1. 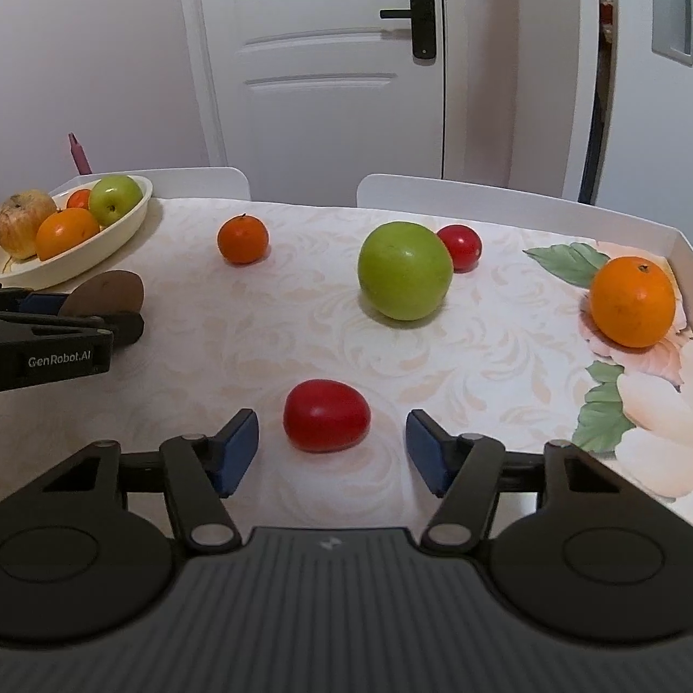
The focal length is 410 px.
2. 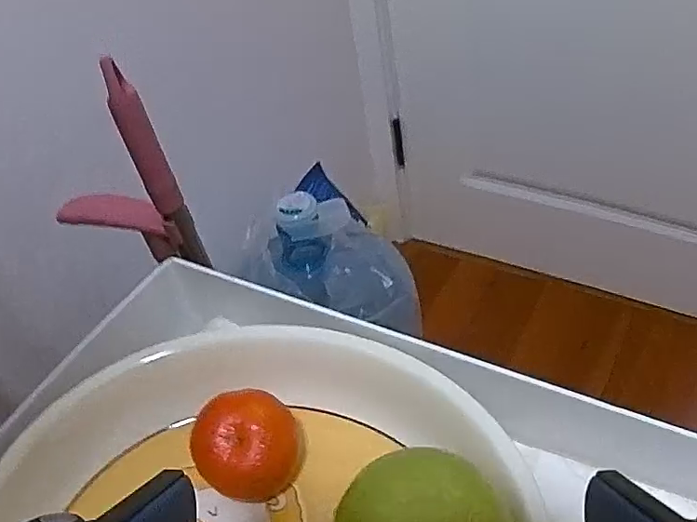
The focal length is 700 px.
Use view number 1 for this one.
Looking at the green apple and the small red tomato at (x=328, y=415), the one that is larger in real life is the green apple.
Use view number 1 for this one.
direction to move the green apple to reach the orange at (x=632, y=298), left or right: right
